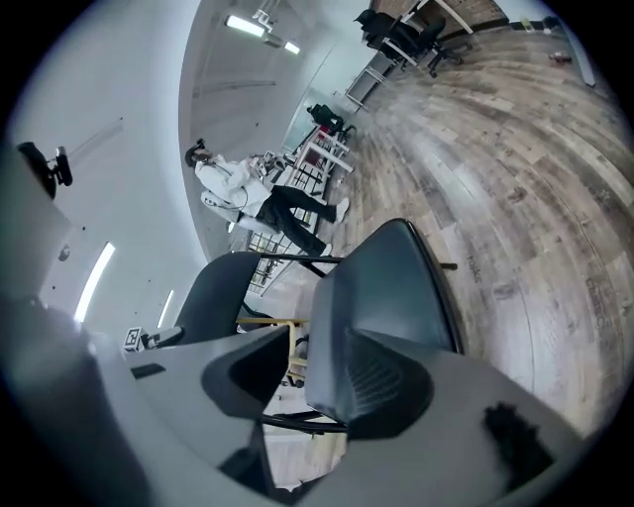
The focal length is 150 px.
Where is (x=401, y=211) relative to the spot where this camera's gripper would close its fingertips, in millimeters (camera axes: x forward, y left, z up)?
(725, -509, 300)

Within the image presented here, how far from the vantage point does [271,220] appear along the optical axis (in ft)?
4.542

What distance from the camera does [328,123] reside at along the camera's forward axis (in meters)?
3.071

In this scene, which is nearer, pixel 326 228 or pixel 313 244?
pixel 313 244

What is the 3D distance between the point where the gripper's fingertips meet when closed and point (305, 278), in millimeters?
1857

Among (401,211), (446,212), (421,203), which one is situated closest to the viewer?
(446,212)

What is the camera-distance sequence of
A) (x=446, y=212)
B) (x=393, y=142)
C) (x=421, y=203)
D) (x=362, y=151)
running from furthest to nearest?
(x=362, y=151), (x=393, y=142), (x=421, y=203), (x=446, y=212)

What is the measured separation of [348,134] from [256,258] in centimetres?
468.3

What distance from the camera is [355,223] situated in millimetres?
1302

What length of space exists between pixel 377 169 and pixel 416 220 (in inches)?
34.48

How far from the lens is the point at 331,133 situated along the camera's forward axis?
3.262 meters

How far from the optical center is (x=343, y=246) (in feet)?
4.399

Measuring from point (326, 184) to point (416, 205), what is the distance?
8.593 ft

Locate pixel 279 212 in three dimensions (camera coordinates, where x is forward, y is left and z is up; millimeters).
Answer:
(1373, 379, 376)

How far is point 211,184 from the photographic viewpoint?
1051 millimetres

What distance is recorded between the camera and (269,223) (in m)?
1.404

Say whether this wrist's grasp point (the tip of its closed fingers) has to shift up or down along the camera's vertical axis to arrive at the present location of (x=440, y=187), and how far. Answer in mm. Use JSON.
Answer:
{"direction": "up", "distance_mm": 385}

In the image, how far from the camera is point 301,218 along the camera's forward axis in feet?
8.175

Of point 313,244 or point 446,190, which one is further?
point 313,244

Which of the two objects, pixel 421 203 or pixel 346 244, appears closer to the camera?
pixel 421 203

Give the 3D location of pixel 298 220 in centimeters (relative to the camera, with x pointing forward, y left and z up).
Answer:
(232.9, 33.3, 50.0)

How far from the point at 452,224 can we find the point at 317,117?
4.060 metres

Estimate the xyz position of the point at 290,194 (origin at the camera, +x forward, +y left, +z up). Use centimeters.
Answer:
(141.6, 28.7, 56.9)

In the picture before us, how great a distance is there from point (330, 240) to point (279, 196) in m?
0.711

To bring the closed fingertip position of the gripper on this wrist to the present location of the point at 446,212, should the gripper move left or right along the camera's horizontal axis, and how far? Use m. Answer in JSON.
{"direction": "right", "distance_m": 0.589}

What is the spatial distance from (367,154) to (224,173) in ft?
5.515

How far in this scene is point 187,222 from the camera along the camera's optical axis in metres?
2.379
